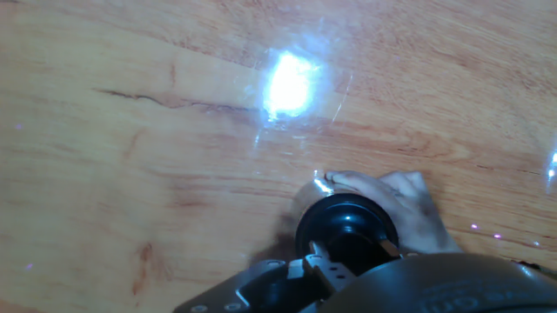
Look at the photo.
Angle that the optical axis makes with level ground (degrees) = 87°
